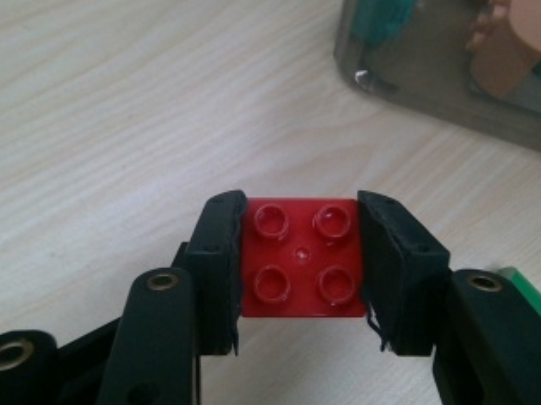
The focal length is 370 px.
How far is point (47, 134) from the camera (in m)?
0.173
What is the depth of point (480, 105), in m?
0.193
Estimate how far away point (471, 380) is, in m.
0.066
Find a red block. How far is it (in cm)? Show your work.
Location: (301, 244)
Edges: (302, 199), (302, 316)
Size in the image = 316 - 199 = 117 px
True size ~ 3.3 cm
Distance from the camera = focal length * true size / size in the image = 370 * 3.3 / 117 = 10.4 cm
